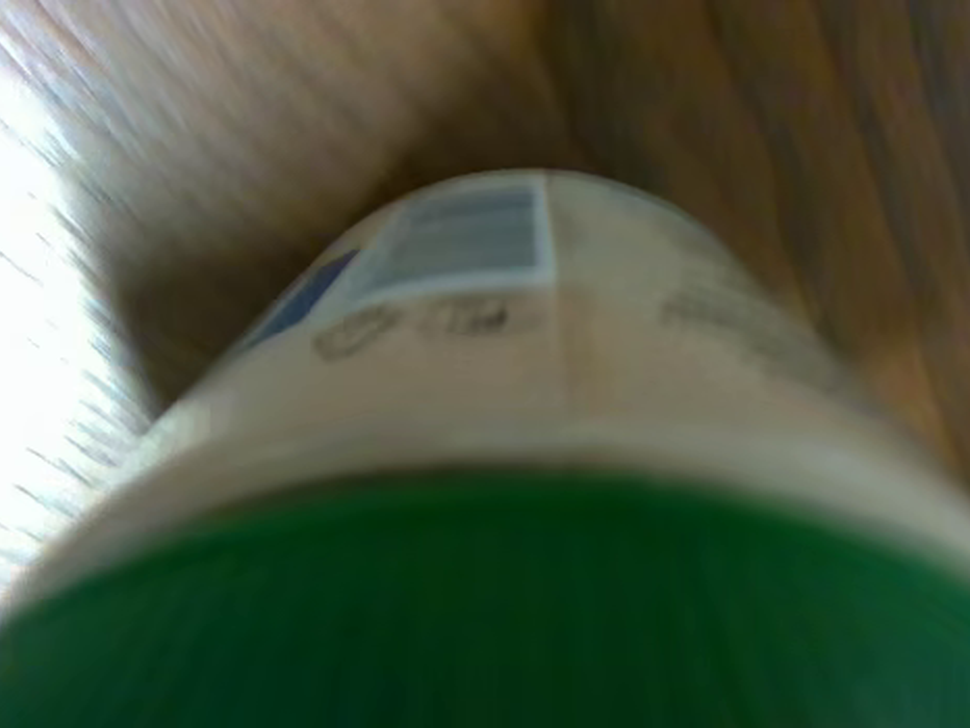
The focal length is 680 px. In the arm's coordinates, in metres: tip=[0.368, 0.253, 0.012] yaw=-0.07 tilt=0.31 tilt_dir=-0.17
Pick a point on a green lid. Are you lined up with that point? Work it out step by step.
Green lid: pixel (452, 610)
Going straight down, the gripper lands at: (464, 527)
Gap right in the picture ≈ -0.012 m
Gap up in the picture ≈ 0.035 m, ignoring height (the point only appears below the landing spot because of the viewpoint)
Picture right, in the arm's axes = (cos(yaw), sin(yaw)) = (cos(-0.07), sin(-0.07)) = (0.998, -0.070)
Picture up, in the arm's axes = (-sin(yaw), cos(yaw)) = (0.070, 0.998)
Move = gap right × picture right + gap up × picture up = -0.012 × (0.998, -0.070) + 0.035 × (0.070, 0.998) = (-0.010, 0.036) m
Goal = tip + move = (0.368, 0.253) + (-0.010, 0.036) = (0.358, 0.289) m
Length of the move = √((-0.010)² + 0.036²) = 0.037 m
Lined up (within 0.02 m)? 0.037 ≥ 0.02, so no
